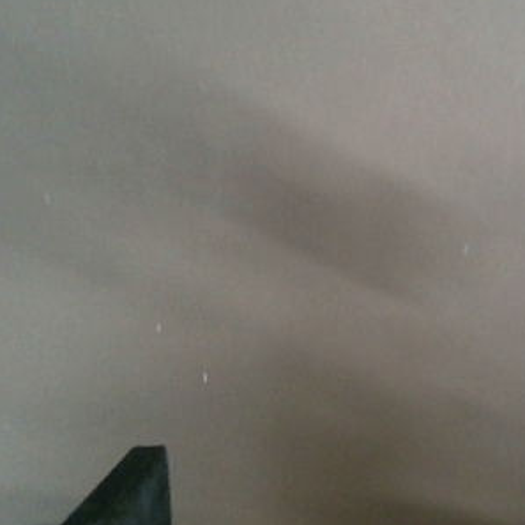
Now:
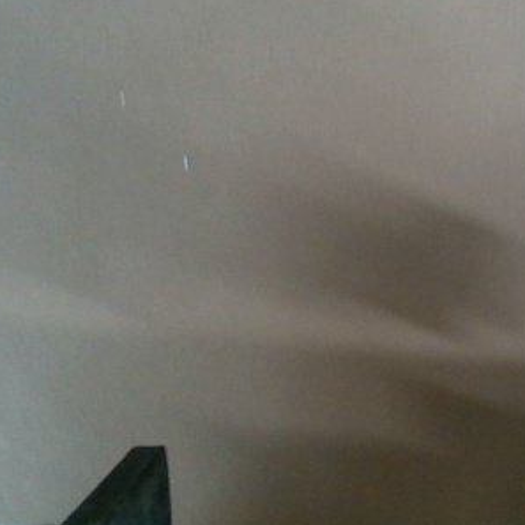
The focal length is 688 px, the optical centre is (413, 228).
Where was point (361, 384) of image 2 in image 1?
out of view
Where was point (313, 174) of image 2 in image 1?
[306, 396]
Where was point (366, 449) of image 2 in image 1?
out of view
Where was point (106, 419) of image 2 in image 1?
out of view
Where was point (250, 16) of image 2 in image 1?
[266, 285]
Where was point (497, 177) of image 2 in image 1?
[448, 406]
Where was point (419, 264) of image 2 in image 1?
[385, 464]
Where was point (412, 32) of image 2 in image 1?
[390, 305]
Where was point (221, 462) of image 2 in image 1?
out of view
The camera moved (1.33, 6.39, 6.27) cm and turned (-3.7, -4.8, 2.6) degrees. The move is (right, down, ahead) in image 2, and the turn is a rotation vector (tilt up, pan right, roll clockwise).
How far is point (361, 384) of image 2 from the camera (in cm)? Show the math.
Same point in image 1: out of view, so can't triangulate
Depth by eye ≈ 23.0 cm
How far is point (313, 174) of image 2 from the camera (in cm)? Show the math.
Same point in image 1: (306, 396)
Lens distortion: small
Corrected for the turn = (306, 396) rotated by (3.7, 4.8, -2.6) degrees = (372, 352)
Disparity in y = 352 - 174 = 178 px
Pixels from centre = 352 - 228 = 124 px
Depth = (focal length × move down - pixels from centre × move ahead) / disparity = (688 × 6.39 - 124 × 6.27) / 178 = (4396.32 - 777.48) / 178 = 3618.84 / 178 = 20.3 cm
